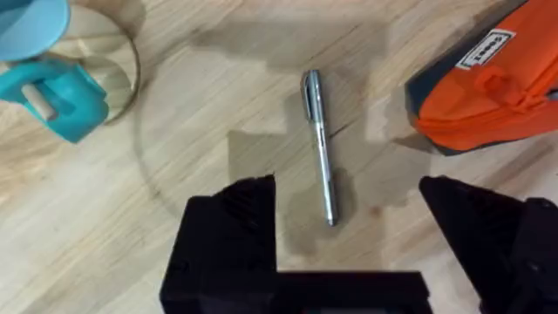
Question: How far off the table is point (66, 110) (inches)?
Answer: It's 3.3 in up.

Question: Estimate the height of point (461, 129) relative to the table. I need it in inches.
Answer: Its height is 2.4 in.

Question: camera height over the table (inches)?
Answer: It's 11.3 in up.

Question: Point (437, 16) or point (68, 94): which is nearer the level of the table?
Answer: Point (437, 16) is lower.

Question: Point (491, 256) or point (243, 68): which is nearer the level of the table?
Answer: Point (243, 68) is lower.

